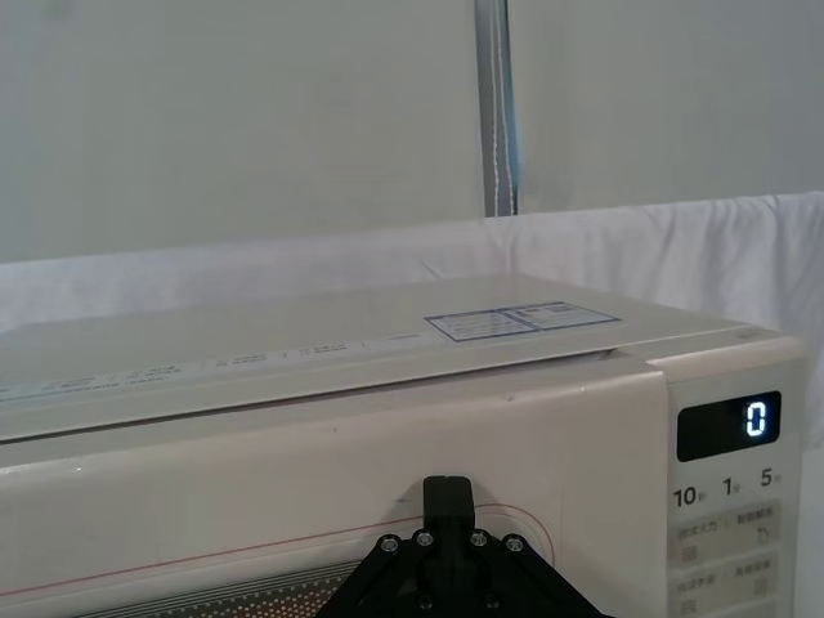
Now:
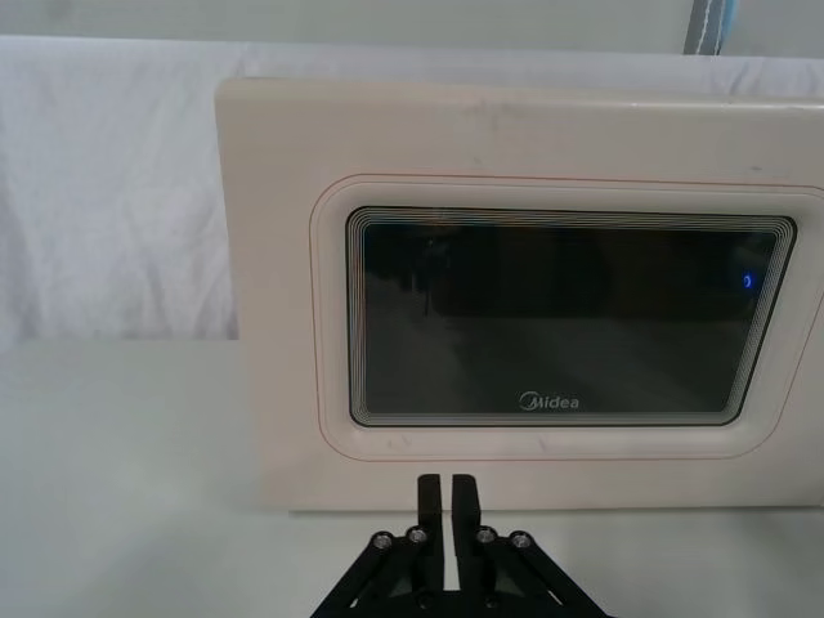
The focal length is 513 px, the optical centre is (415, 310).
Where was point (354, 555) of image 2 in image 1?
out of view
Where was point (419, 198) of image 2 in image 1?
out of view
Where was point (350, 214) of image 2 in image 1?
out of view
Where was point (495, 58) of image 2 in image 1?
[255, 252]
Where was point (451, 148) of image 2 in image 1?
out of view
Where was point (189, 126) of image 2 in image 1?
out of view
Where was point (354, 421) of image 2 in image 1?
out of view
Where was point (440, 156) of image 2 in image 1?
out of view
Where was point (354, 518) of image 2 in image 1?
out of view
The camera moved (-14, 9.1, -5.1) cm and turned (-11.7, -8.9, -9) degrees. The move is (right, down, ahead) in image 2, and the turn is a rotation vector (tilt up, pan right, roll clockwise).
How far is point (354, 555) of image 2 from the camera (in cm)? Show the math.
Same point in image 1: out of view, so can't triangulate
Depth ≈ 29.7 cm
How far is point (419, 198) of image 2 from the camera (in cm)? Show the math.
Same point in image 1: out of view, so can't triangulate
Depth ≈ 23.6 cm
